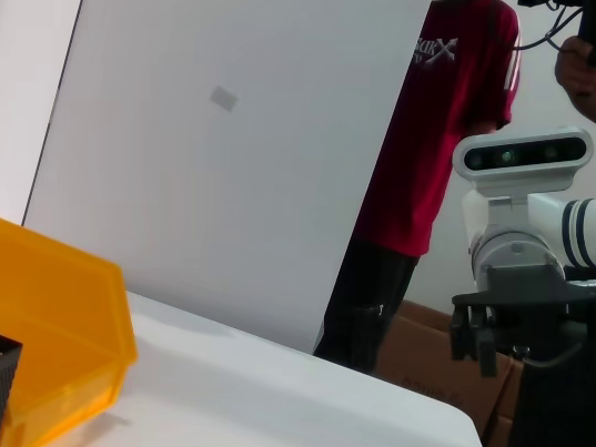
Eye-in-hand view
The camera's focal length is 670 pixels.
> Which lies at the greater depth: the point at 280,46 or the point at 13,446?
The point at 280,46 is the farther one.
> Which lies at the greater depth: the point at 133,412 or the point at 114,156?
The point at 114,156 is the farther one.
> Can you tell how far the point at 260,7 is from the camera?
I'd say 80 cm.
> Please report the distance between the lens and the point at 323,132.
The camera is 82 cm from the point at 323,132.
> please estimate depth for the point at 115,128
The point at 115,128 sits about 84 cm away.
